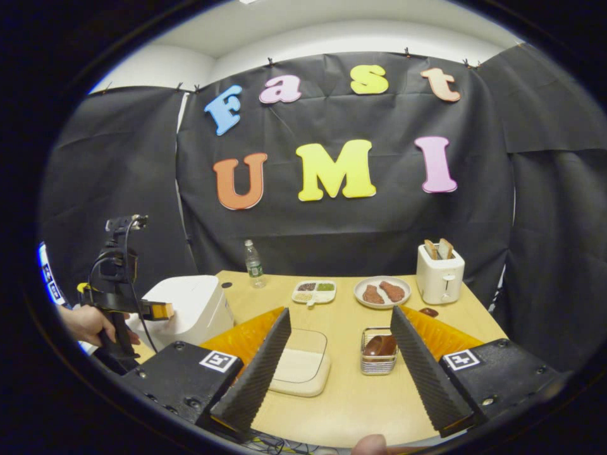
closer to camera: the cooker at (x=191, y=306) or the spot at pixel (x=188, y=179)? the cooker at (x=191, y=306)
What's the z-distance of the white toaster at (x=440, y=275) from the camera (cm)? ~46.8 centimeters
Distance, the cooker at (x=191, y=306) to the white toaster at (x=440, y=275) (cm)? ~66.1 centimeters
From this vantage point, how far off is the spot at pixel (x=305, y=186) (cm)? ~91.8 centimeters
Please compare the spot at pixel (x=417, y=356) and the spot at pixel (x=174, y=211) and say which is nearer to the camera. the spot at pixel (x=417, y=356)
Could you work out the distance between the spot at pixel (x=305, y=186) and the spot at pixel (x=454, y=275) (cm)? ~73.4 centimeters
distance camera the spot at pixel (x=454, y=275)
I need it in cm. ~44.8 centimeters
